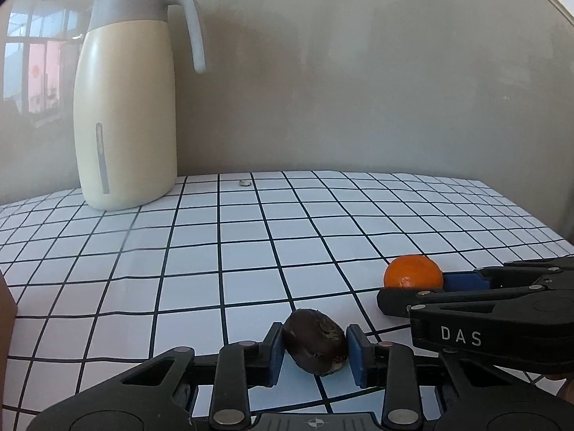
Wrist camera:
Relative to the dark brown round fruit located at (315, 341), does the cream thermos jug belong to the background or the foreground of the shot?
1. the foreground 2. the background
Answer:
2
If a robot asked for the rightmost of the dark brown round fruit located at (315, 341) and the cream thermos jug picked the dark brown round fruit located at (315, 341), did it make a mistake?
1. yes 2. no
Answer:
2
Suppose someone at the camera is told the cream thermos jug is leftward of the dark brown round fruit located at (315, 341). Were they told the truth?
1. yes 2. no
Answer:
1
Is the orange fruit located at (414, 270) closer to the image's left edge than to its right edge?
1. yes 2. no
Answer:
2
